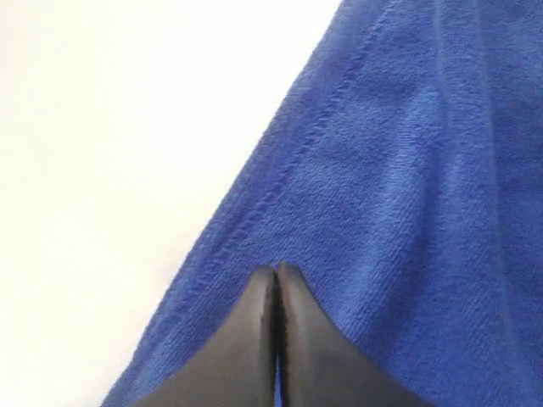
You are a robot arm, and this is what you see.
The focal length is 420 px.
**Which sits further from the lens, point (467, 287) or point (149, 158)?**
Point (149, 158).

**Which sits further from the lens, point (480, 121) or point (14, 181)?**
Point (14, 181).

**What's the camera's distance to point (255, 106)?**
180 millimeters.

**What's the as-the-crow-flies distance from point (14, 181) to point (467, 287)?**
197 millimeters.

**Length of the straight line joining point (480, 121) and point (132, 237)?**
145 millimeters.

